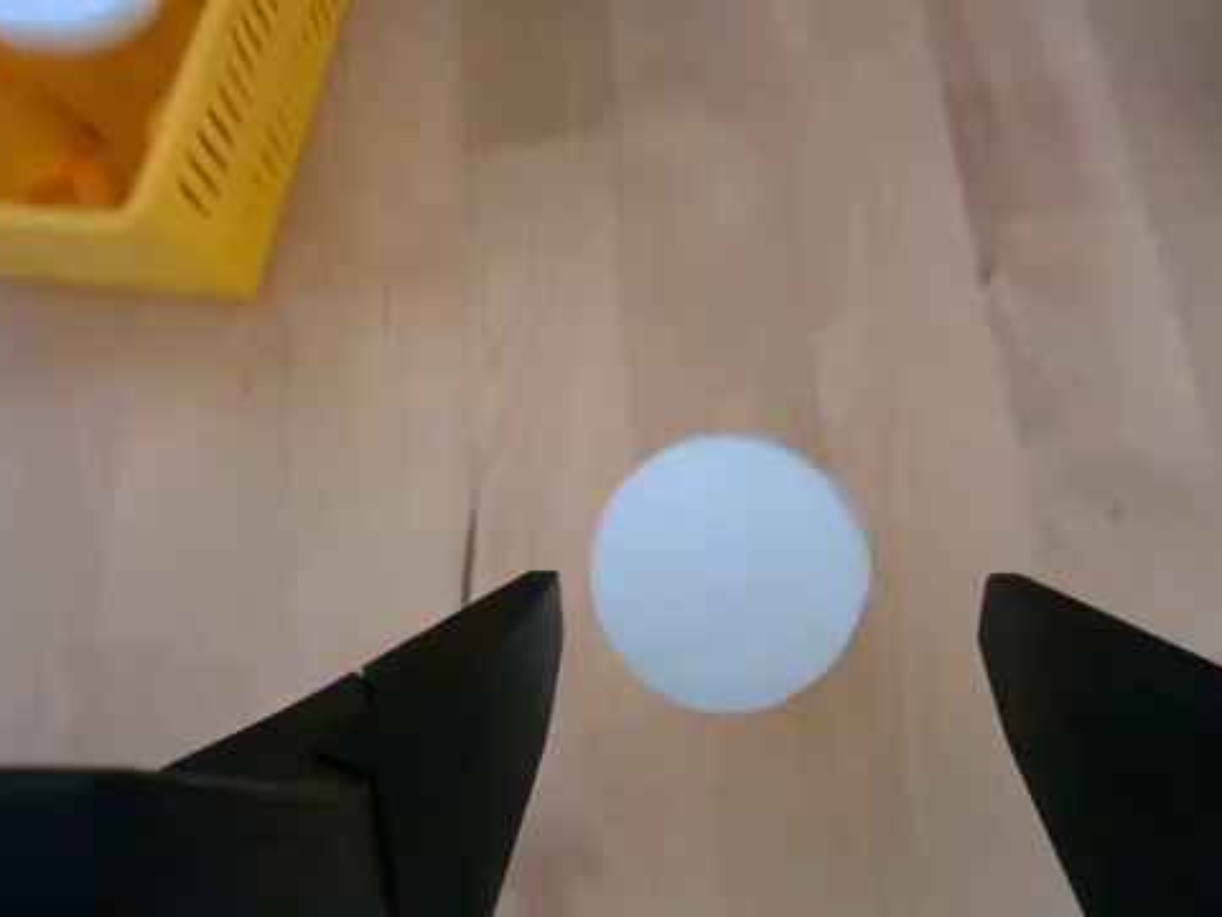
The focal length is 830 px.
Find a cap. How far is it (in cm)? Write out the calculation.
Position in the image: (729, 569)
Endpoints: (621, 660), (836, 484)
Span in pixels = sqrt((836 - 621)**2 + (660 - 484)**2) = 278 px
Real span ~ 4.4 cm
Distance = focal length * real span / span in pixels = 830 * 4.4 / 278 = 13.1 cm
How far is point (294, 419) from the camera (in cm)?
21.6
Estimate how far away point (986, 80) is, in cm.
23.3
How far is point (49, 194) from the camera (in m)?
0.204
